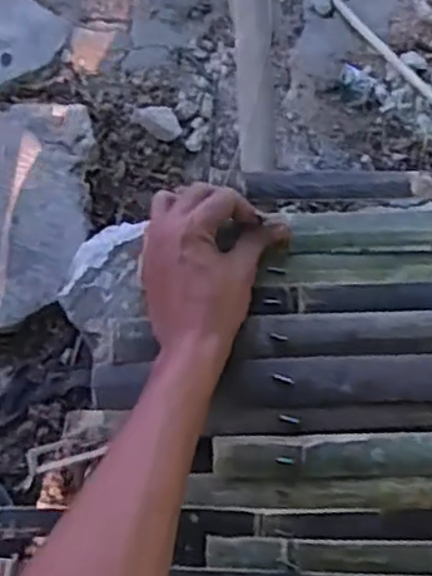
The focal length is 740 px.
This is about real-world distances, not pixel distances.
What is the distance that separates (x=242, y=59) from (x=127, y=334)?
264mm

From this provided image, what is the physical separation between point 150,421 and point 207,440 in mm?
120

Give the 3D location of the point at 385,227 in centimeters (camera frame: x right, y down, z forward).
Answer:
(14.3, -5.2, 61.7)

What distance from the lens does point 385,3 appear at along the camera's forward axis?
0.733 m

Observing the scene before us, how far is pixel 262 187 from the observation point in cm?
61.6

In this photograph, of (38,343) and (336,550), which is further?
(38,343)

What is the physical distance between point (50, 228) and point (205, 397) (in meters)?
0.251

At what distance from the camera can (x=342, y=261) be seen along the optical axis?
0.612 metres

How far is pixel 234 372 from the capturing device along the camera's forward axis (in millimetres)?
588

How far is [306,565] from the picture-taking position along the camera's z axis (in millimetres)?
564

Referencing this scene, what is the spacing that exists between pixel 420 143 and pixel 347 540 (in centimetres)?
37.1

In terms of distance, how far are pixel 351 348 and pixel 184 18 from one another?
1.286 feet

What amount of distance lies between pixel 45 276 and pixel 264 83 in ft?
0.844

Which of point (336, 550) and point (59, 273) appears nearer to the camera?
point (336, 550)

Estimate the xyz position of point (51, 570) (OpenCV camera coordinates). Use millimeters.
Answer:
(-82, 142, 387)

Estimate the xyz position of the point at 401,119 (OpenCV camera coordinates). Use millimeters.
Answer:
(181, -165, 707)

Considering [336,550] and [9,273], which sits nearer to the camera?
[336,550]

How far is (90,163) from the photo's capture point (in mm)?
697

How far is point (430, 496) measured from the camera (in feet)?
1.861

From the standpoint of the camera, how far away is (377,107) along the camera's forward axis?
708 mm

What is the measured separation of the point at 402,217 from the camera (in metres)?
0.618
